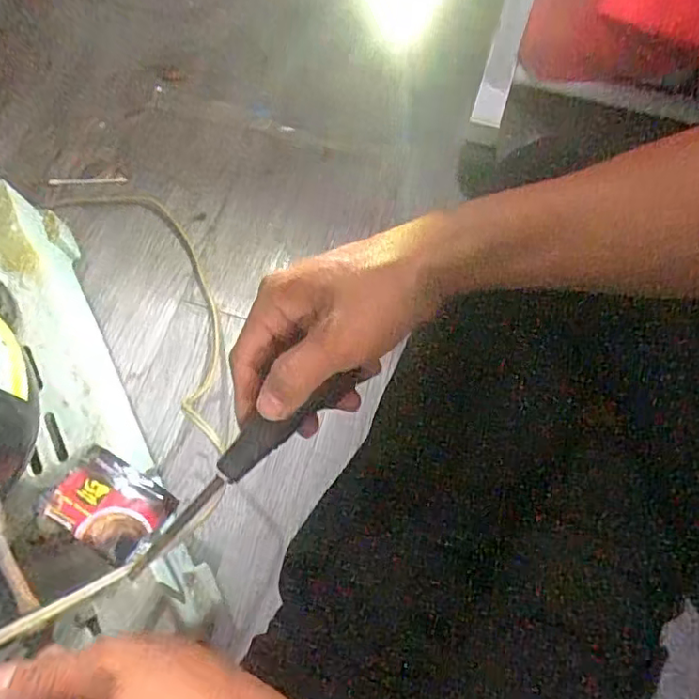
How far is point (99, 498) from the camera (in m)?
0.384
